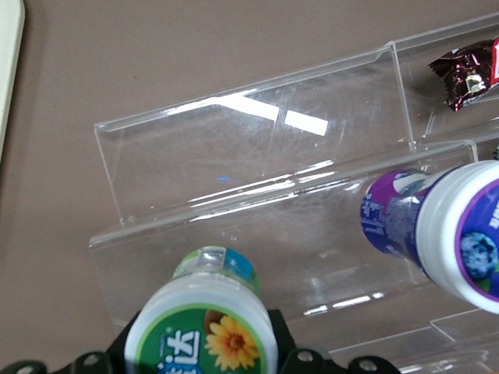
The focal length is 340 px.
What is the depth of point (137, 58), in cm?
27.7
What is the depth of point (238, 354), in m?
0.12
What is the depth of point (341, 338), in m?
0.29
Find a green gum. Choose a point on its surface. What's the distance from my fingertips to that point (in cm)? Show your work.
Where the fingertips would meet: at (211, 322), depth ≈ 15.5 cm
Green gum: at (203, 346), depth ≈ 11.9 cm
Ahead = object depth − fingertip depth = 11.9 − 15.5 = -3.6 cm
Right of the fingertips ≈ -0.1 cm
Down from the fingertips ≈ -0.4 cm
Straight-line distance = √(ahead² + right² + down²) = √((-3.6)² + (-0.1)² + (-0.4)²) = 3.6 cm
